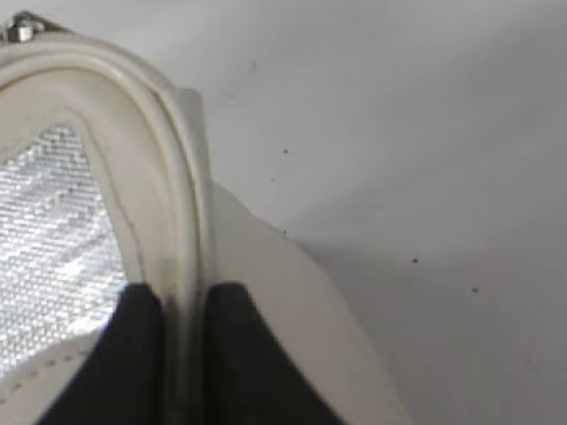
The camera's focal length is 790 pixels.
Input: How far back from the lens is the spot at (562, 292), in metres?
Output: 0.223m.
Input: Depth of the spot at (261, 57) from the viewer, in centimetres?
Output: 27.1cm.
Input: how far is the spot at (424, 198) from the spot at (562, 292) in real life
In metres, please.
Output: 0.045m.
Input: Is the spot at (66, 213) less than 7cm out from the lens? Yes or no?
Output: No.
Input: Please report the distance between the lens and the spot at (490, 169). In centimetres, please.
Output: 23.7cm.
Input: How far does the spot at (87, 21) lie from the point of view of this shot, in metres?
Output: 0.300m.
